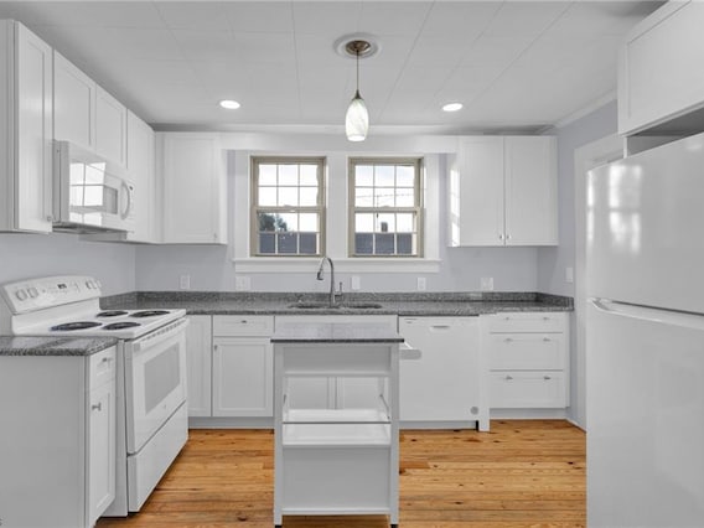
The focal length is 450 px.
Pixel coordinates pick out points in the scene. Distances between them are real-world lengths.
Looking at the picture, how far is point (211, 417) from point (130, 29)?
2.64m

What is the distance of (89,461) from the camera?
76.6 inches

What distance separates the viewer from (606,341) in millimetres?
1877

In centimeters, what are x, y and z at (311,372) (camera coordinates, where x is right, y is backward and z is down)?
(-19, -211, 51)

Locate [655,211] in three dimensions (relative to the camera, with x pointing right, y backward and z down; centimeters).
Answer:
(106, -160, -18)

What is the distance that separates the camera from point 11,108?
6.22ft

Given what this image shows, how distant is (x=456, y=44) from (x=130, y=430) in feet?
8.51

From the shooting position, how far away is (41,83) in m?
2.05

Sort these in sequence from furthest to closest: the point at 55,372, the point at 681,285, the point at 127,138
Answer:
the point at 127,138 > the point at 55,372 > the point at 681,285

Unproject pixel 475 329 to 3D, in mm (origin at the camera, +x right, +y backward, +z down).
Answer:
(936, -3455, 495)

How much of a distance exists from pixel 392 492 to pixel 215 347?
71.6 inches

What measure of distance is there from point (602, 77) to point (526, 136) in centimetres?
100

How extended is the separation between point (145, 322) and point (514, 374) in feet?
8.91

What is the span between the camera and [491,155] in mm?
3846

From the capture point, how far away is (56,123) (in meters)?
2.17

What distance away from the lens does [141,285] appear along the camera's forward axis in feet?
13.0

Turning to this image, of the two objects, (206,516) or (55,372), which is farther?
(206,516)

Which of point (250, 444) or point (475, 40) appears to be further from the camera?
point (250, 444)

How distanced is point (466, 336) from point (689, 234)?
82.9 inches

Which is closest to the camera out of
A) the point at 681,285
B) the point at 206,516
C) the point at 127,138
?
the point at 681,285

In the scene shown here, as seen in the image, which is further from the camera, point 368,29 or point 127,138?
point 127,138

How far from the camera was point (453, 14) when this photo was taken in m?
2.11

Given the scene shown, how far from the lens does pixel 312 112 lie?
344 centimetres
